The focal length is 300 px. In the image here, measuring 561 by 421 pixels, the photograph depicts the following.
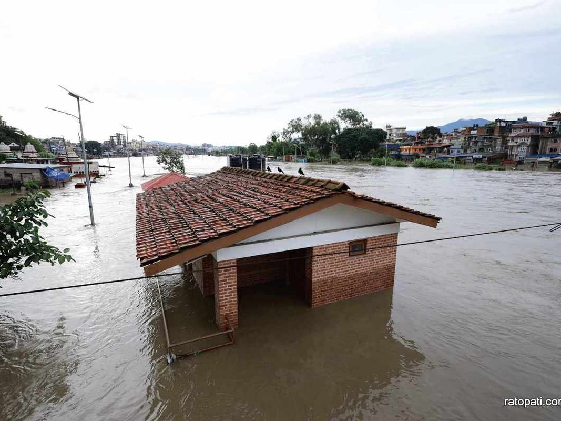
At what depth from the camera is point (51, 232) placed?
15971 mm

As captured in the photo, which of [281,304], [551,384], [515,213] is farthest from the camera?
[515,213]

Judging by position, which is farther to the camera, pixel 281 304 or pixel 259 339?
pixel 281 304

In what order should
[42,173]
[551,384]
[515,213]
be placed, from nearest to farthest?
[551,384] < [515,213] < [42,173]

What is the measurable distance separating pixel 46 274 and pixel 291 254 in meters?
8.96

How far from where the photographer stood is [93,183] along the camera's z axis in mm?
42248

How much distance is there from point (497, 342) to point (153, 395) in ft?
22.9

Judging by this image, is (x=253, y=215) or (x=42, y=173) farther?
(x=42, y=173)

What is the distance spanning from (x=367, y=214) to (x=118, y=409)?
20.1 feet

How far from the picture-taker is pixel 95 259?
39.3ft

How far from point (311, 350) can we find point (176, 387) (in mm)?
2592

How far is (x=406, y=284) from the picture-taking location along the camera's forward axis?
9581 mm

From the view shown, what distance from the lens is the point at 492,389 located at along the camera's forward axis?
5.19m

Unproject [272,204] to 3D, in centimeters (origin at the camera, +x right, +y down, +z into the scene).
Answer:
(-17, -12, 606)

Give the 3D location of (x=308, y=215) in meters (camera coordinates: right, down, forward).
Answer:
(0.58, 0.11, 6.29)

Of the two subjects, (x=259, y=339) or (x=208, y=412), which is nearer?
(x=208, y=412)

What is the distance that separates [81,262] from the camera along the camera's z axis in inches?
456

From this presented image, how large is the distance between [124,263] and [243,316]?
6936 millimetres

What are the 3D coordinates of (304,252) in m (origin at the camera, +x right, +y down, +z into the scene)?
(0.60, 1.08, 7.70)

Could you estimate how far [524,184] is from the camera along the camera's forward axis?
3953cm

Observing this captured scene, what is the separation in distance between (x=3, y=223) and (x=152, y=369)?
3.99 m

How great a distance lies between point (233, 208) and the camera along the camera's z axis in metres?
6.48

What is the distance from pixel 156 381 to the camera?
5.15 meters
